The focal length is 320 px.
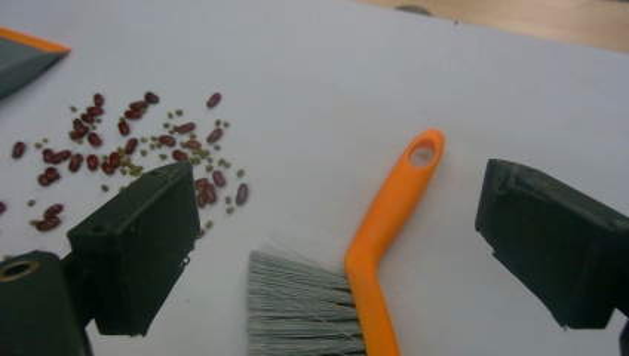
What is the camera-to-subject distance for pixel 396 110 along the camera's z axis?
253 mm

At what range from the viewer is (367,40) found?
0.298 m

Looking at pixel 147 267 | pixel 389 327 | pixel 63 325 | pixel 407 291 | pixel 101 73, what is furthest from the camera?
pixel 101 73

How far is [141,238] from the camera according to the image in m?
0.068

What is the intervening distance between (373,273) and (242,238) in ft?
0.293

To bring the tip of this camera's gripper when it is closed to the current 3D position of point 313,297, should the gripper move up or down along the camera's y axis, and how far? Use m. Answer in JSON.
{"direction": "down", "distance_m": 0.061}

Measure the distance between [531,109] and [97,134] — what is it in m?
0.352

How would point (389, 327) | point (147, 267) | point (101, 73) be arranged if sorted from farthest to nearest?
point (101, 73) → point (389, 327) → point (147, 267)

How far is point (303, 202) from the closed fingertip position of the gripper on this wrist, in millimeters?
113

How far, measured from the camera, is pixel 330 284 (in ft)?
0.612

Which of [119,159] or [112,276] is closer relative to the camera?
[112,276]

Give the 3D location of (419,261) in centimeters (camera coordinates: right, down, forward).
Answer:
(6.4, 5.1, 19.5)

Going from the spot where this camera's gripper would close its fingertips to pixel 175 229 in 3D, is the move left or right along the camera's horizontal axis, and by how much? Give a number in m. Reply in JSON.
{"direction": "left", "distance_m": 0.044}

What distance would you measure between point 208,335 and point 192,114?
0.176 meters

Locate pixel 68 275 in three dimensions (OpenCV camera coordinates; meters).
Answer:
(-0.047, 0.019, 0.062)

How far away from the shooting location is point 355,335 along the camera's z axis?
0.167m

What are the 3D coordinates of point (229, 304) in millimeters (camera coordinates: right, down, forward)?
(-51, 77, 195)

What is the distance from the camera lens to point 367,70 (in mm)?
279

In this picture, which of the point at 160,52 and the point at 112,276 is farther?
the point at 160,52

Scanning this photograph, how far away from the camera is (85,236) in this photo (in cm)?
6.0

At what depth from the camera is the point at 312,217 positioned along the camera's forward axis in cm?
21.7

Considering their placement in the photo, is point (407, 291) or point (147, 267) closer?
point (147, 267)

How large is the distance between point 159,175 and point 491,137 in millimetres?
226

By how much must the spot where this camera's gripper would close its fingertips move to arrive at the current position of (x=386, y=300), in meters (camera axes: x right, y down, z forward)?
(0.033, 0.065, 0.074)

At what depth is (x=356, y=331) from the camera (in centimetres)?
16.7

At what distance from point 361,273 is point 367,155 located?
0.092 m

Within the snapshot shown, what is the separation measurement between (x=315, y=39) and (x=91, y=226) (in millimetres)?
285
